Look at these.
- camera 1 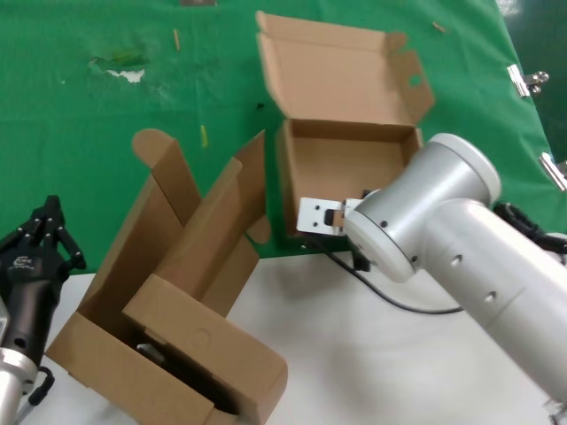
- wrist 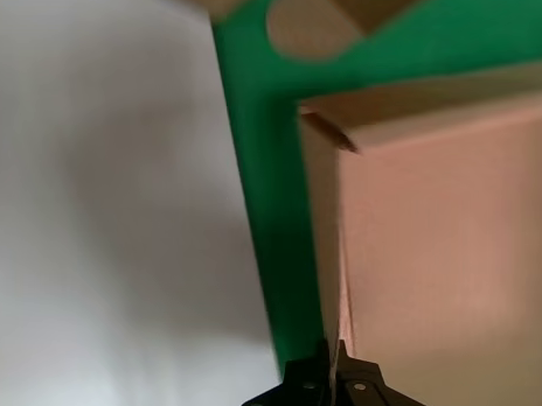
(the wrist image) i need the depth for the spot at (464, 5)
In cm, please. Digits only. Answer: 27.0
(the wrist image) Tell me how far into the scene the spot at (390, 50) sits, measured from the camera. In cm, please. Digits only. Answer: 25.5
